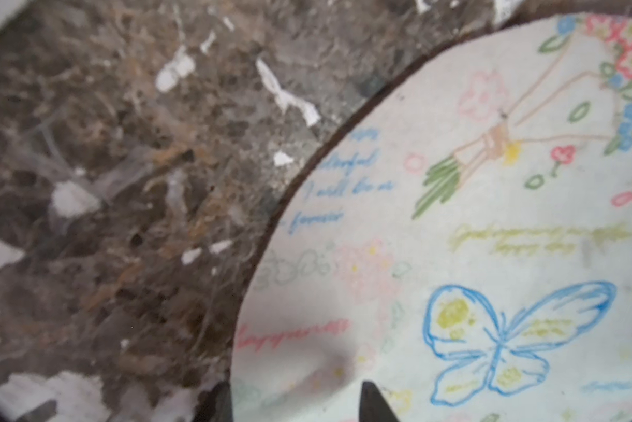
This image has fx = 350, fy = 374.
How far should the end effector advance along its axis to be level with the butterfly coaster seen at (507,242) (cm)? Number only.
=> 2.0
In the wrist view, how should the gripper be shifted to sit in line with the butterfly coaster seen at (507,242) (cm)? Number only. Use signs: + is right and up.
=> (5.8, 3.5)
